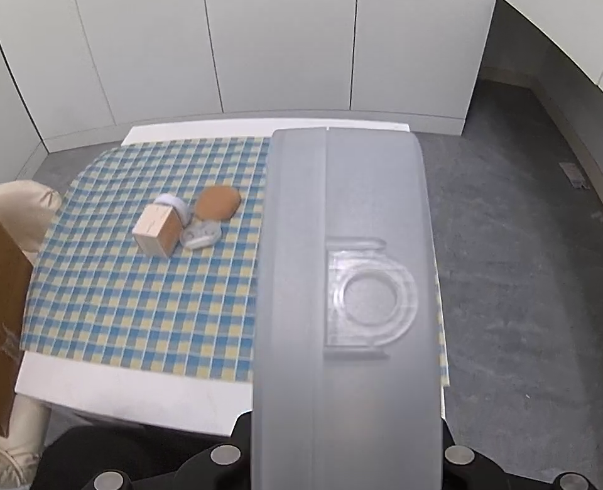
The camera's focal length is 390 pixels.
Operator: How far from the camera would you say the spot at pixel 578,419 is? In centimeters, please. Use a full sentence.
Robot: The picture puts the spot at pixel 578,419 at a depth of 71.4cm.
Operator: Need the closer of the spot at pixel 298,43 and the spot at pixel 218,241 to the camera. Use a full sentence.
Robot: Of the spot at pixel 298,43 and the spot at pixel 218,241, the shallower in depth is the spot at pixel 218,241.
Operator: how far away is the spot at pixel 598,438 from the spot at pixel 602,65
In centimeters, please. Use a full sentence.
Robot: The direct distance between the spot at pixel 602,65 and the spot at pixel 598,438 works out to 87.8cm.
Operator: please estimate depth for the spot at pixel 347,169
In centimeters, please. Use a full sentence.
Robot: Looking through the camera, the spot at pixel 347,169 is about 8.7cm away.
Operator: Figure out whether the spot at pixel 602,65 or the spot at pixel 598,438 is nearer the camera. Use a full sentence.
Robot: When the spot at pixel 598,438 and the spot at pixel 602,65 are compared by distance to the camera, the closer is the spot at pixel 602,65.
